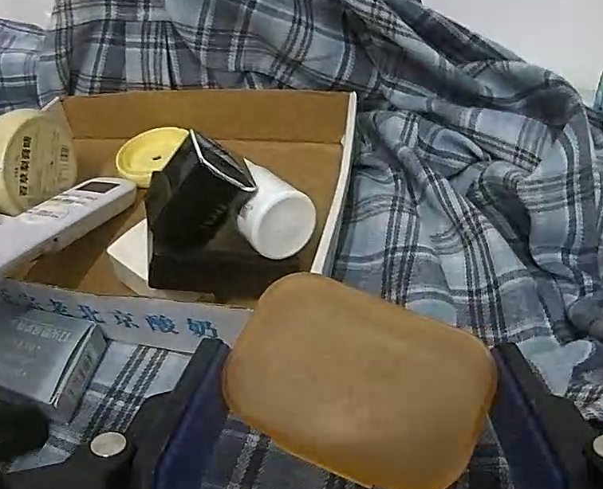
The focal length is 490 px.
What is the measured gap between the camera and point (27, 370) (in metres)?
0.186

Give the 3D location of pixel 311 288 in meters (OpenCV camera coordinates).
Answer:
(0.002, 0.011, 0.117)

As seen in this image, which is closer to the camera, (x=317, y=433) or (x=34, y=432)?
(x=317, y=433)

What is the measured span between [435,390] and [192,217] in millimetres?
135

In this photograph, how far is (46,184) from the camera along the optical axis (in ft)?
0.909

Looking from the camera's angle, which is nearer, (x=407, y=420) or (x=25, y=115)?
(x=407, y=420)

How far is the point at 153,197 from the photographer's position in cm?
21.1

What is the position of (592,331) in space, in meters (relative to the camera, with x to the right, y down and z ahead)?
(0.120, 0.038, 0.176)

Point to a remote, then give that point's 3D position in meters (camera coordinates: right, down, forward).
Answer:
(37, 231), at (-0.132, -0.005, 0.221)

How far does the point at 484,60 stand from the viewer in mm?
276

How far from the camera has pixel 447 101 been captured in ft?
0.950

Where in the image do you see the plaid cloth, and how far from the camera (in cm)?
(516, 170), 22.9 cm

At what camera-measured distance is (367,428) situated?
0.321ft

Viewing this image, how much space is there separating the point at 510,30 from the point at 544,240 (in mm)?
270

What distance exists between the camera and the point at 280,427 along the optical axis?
0.329 feet

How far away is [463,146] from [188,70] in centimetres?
19.9

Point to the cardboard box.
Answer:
(340, 170)

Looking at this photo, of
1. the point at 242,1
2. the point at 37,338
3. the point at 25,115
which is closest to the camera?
the point at 37,338

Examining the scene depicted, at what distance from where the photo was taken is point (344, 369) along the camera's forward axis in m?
0.105

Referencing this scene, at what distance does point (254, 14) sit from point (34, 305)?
8.37 inches

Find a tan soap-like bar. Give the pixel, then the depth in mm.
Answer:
[360,386], 102 mm
